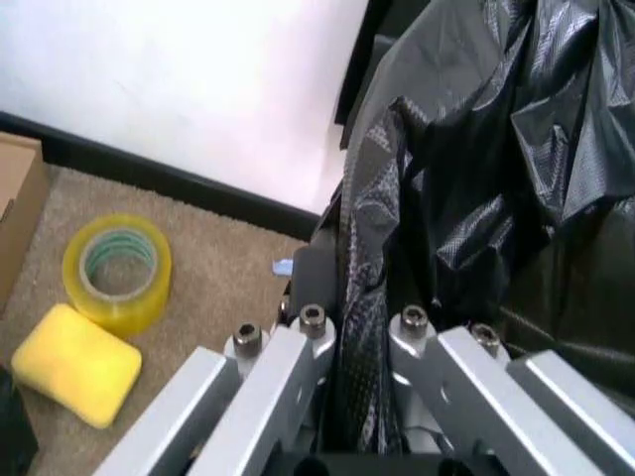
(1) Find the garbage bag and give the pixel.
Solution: <496, 149>
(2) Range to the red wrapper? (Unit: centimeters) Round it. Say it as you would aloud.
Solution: no red wrapper in view
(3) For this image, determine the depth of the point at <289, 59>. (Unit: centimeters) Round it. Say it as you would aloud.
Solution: thirty-eight centimetres
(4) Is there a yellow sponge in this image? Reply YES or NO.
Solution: YES
